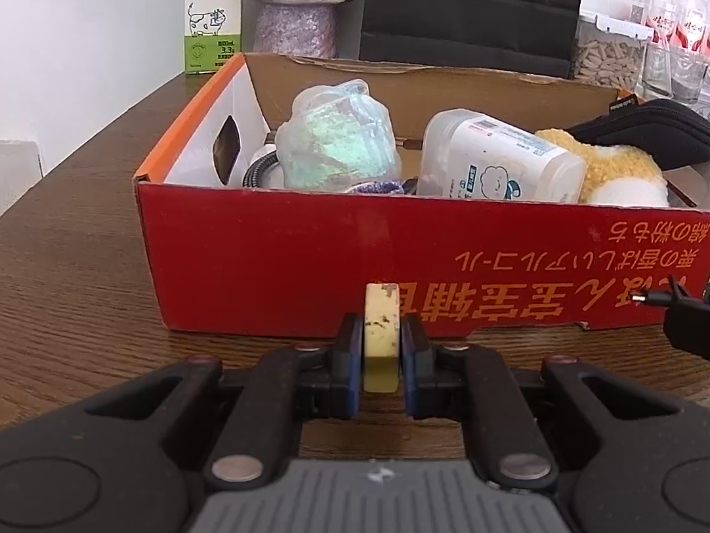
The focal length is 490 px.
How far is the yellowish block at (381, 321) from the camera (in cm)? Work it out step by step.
Real span ≈ 3.2 cm
Edges: (381, 283), (381, 393)
Span in the image = 393 − 283 = 110 px
Depth = focal length × real span / span in the image = 490 × 3.2 / 110 = 14.3 cm
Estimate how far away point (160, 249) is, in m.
0.168
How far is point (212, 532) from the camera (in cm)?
4.5
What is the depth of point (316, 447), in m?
0.153
